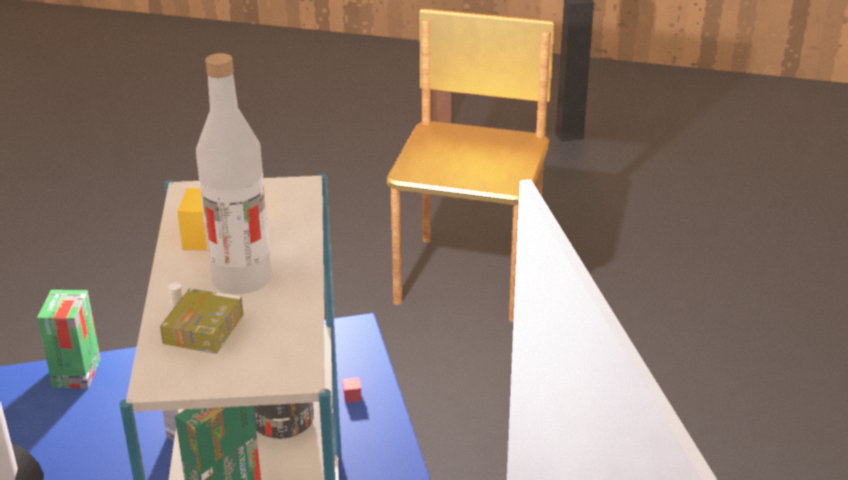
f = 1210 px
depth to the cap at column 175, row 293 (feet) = 4.8
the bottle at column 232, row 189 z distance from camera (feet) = 4.7
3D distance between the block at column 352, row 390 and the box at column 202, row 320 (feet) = 2.6
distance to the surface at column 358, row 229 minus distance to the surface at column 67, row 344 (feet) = 7.0
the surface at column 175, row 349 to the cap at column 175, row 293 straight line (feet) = 0.3
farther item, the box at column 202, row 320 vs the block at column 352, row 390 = block
